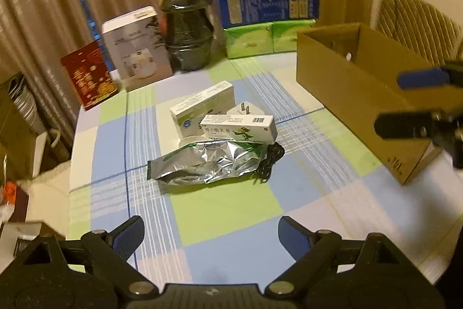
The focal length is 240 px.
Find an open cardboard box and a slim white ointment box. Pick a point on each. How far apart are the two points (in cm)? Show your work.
Open cardboard box: pixel (361, 92), depth ≈ 31.5 cm
Slim white ointment box: pixel (238, 128), depth ≈ 36.3 cm
Gap across the image ≈ 20.6 cm
Depth gap = 36.3 − 31.5 = 4.8 cm
Distance = √(gap across the image² + depth gap²) = √(20.6² + 4.8²) = 21.2 cm
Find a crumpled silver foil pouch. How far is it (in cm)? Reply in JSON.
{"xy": [207, 161], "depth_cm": 35.4}
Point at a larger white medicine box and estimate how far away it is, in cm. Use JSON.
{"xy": [202, 108], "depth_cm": 39.8}
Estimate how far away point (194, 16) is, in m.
0.483
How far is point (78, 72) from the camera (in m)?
0.469
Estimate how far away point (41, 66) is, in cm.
113.3
